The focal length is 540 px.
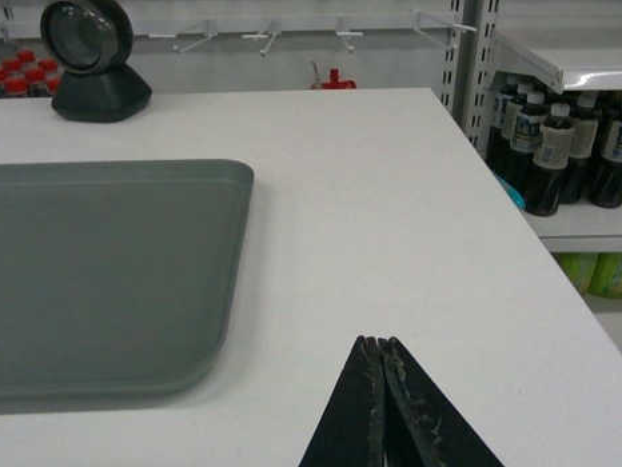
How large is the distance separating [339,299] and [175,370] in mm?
106

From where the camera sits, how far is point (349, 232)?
1.303 feet

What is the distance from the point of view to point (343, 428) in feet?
0.24

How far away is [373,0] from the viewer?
105.5 cm

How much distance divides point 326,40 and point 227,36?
0.20m

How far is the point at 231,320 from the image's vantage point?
0.31 meters

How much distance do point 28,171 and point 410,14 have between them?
84.3 cm

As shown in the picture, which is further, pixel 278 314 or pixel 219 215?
pixel 219 215

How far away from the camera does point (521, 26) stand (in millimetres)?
1081

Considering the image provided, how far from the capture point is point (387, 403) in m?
0.08

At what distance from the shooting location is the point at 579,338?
0.977 feet

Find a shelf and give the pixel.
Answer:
[615, 68]

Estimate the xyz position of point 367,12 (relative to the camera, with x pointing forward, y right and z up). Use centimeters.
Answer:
(106.6, 11.4, 44.5)

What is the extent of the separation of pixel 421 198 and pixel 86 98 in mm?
393

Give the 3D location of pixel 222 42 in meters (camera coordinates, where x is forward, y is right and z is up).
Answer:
(1.094, -0.181, 0.393)

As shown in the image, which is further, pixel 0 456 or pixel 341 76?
pixel 341 76

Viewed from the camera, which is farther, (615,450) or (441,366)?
(441,366)

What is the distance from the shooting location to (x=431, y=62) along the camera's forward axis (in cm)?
112.9
